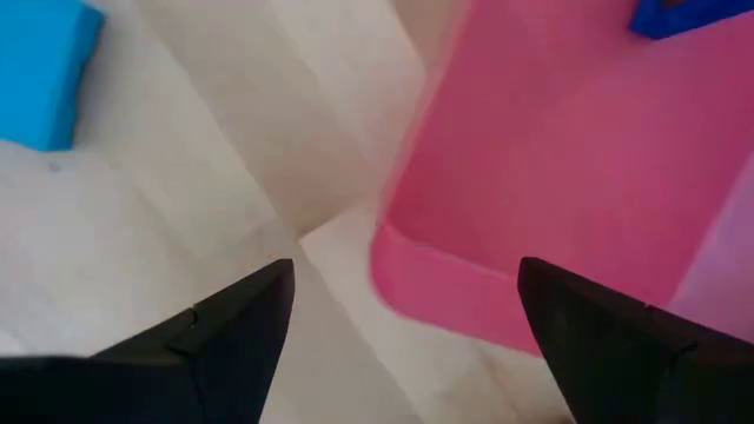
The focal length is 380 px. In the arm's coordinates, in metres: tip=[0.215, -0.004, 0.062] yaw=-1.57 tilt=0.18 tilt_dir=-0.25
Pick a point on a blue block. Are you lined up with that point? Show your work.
Blue block: at (44, 72)
Going straight down, the gripper lands at: (390, 219)
Gap right in the picture ~ -0.137 m
Gap up in the picture ~ 0.064 m
Picture right, in the arm's axes = (cos(yaw), sin(yaw)) = (cos(-1.57), sin(-1.57)) = (0.001, -1.000)
Picture up, in the arm's axes = (-sin(yaw), cos(yaw)) = (1.000, 0.001)
Move = gap right * picture right + gap up * picture up = -0.137 * (0.001, -1.000) + 0.064 * (1.000, 0.001) = (0.064, 0.137) m
Goal = tip + move = (0.215, -0.004) + (0.064, 0.137) = (0.279, 0.133) m
Length of the move = sqrt(0.064**2 + 0.137**2) = 0.151 m
Lined up (within 0.02 m)? 0.151 >= 0.02, so no
